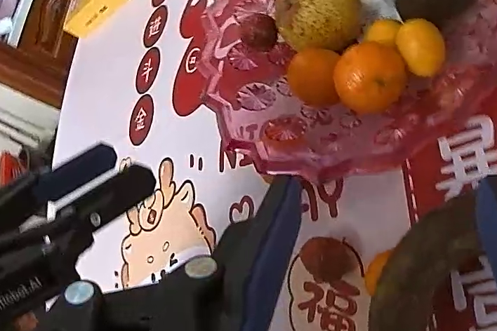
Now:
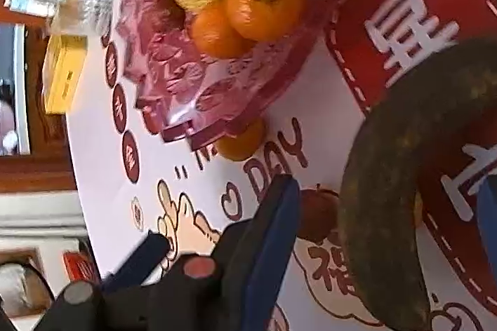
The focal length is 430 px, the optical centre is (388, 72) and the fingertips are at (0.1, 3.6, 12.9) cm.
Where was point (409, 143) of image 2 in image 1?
[459, 246]
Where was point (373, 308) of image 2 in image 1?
out of view
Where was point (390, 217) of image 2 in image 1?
[423, 294]
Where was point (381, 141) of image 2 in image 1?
[440, 236]
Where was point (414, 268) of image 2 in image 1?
out of view
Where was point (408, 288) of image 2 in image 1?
out of view
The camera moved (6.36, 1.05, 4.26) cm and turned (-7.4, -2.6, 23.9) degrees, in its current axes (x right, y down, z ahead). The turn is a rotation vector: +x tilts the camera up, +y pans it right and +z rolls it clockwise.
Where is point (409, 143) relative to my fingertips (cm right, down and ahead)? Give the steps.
Match in image 1: (459, 246)
Lens distortion: too large to triangulate
Depth ≈ 16.4 cm
Right of the camera = (x - centre x) * depth / focal length = (409 - 388) * 16.4 / 430 = 0.8 cm
Down from the camera = (y - centre y) * depth / focal length = (143 - 72) * 16.4 / 430 = 2.7 cm
From the fingertips = (right, down, depth) - fingertips = (0.8, 2.7, 16.4) - (0.1, 3.6, 12.9) = (0.7, -0.9, 3.5) cm
Is that point where the fingertips would close? no
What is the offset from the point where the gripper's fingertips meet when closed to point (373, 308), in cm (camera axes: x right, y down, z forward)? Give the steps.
Match in image 1: out of view, so can't triangulate
Depth ≈ 15.6 cm
Right of the camera ≈ -0.6 cm
Down from the camera ≈ 9.6 cm
From the fingertips = (right, down, depth) - fingertips = (-0.6, 9.6, 15.6) - (0.1, 3.6, 12.9) = (-0.7, 6.0, 2.7) cm
Is that point where the fingertips would close? no
